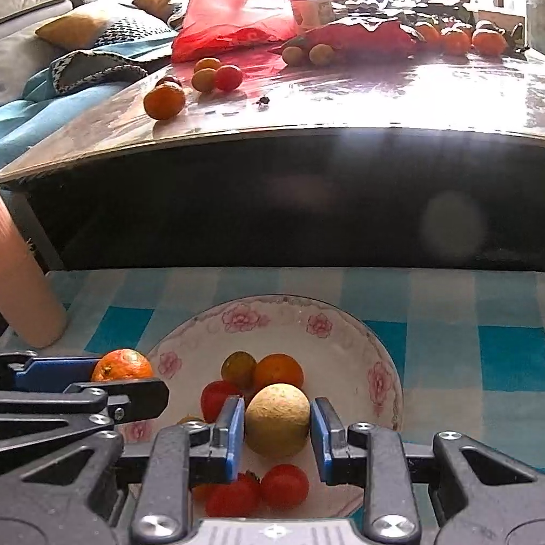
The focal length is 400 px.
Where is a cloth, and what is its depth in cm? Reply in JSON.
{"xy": [510, 361], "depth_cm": 25.2}
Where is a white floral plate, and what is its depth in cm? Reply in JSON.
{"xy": [348, 368], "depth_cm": 26.5}
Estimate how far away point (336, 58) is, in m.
0.373
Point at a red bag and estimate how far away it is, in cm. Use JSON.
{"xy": [237, 7], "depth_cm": 53.3}
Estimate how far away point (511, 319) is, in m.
0.273
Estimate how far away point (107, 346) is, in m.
0.344
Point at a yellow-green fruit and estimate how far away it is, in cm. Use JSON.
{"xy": [279, 412], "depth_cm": 13.4}
